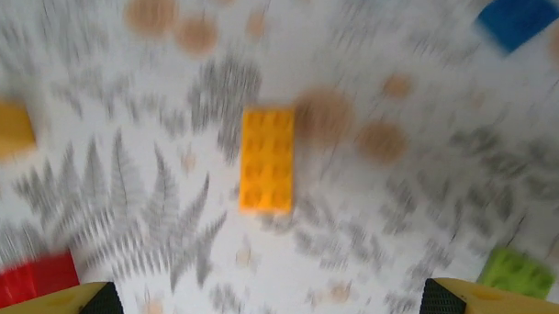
**Question:** If this image were rotated 180 degrees, which side of the gripper would the red lego brick at (50, 274) be on, left or right?
**Answer:** right

**Question:** If the gripper were directly over the lime green brick at (510, 271) but should be over the red lego brick at (50, 274), which way should it shift to correct the error, right or left?
**Answer:** left

**Question:** For someone being photographed and looking back at this camera, is the lime green brick at (510, 271) on their left or right?
**Answer:** left

